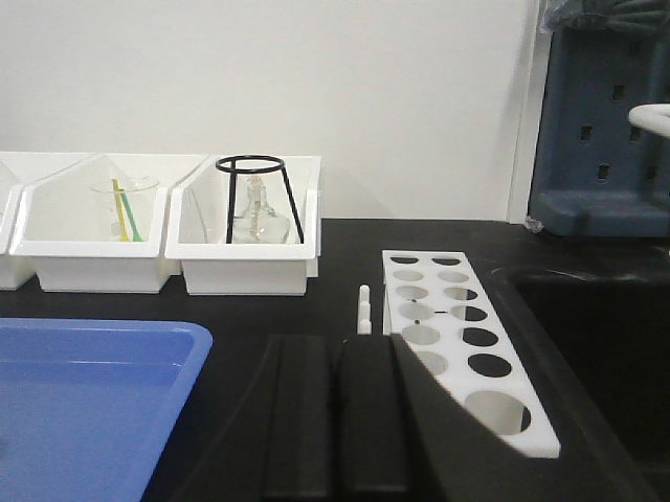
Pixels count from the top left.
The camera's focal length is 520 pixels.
Query: camera to point <633, 143> distance pls
I need it in millimeters. Reply in plain English.
Result: Point <633, 143> lies at roughly 736 millimeters from the camera.
Query: camera to point <370, 47> distance pls
I need it in millimeters. Reply in plain English.
Result: Point <370, 47> lies at roughly 728 millimeters from the camera.
Query: camera to point <528, 392> distance pls
I need it in millimeters. Reply in plain English.
Result: Point <528, 392> lies at roughly 267 millimeters from the camera.
Query: camera to point <163, 88> distance pls
I need it in millimeters. Reply in plain English.
Result: Point <163, 88> lies at roughly 756 millimeters from the camera.
Query: camera to point <466, 207> distance pls
I need it in millimeters. Reply in plain English.
Result: Point <466, 207> lies at roughly 805 millimeters from the camera.
